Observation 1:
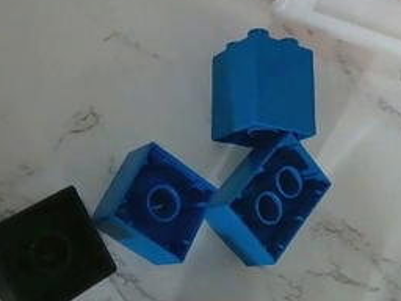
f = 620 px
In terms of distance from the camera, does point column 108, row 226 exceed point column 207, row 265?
no
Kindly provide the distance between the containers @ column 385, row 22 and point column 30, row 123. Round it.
17 centimetres
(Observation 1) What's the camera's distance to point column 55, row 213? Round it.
20 centimetres
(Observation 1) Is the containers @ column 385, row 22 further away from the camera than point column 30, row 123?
yes
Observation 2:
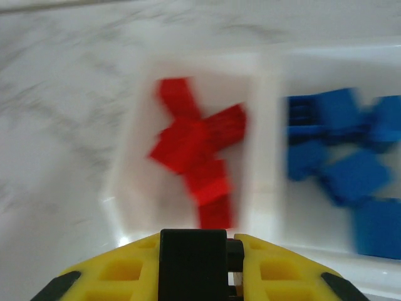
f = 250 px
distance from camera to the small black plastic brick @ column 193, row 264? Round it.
7 centimetres
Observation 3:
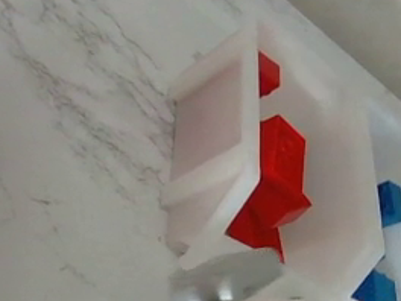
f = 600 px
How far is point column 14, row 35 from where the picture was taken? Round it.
36 centimetres
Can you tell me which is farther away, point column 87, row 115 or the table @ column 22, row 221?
point column 87, row 115
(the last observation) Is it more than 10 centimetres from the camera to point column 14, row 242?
yes
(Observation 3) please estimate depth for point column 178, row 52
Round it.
48 centimetres
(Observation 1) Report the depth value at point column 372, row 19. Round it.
28 centimetres
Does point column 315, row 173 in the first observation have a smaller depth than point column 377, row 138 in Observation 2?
no
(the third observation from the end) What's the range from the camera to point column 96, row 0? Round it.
25 centimetres
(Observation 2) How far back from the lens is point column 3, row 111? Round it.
38 centimetres
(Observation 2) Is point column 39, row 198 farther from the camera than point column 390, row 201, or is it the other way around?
point column 39, row 198
